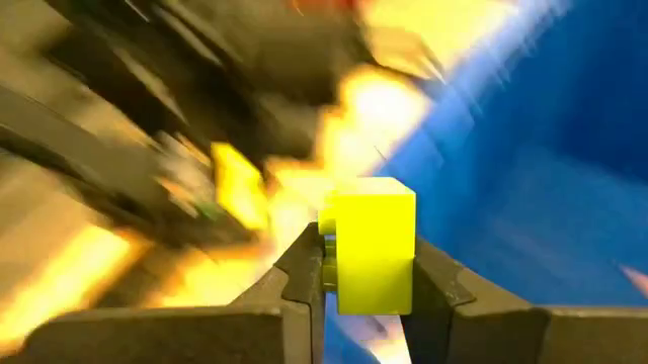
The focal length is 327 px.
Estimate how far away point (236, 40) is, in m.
0.182
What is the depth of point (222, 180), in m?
0.265
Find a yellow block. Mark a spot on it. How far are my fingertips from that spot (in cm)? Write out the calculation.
Where the fingertips would meet: at (361, 238), depth ≈ 10.9 cm
Yellow block: at (374, 241), depth ≈ 8.4 cm
Forward = object depth − fingertip depth = 8.4 − 10.9 = -2.5 cm
Right of the fingertips ≈ 0.1 cm
Down from the fingertips ≈ -0.3 cm
Total distance = √(forward² + right² + down²) = √((-2.5)² + 0.1² + (-0.3)²) = 2.5 cm
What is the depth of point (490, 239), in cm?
32.7
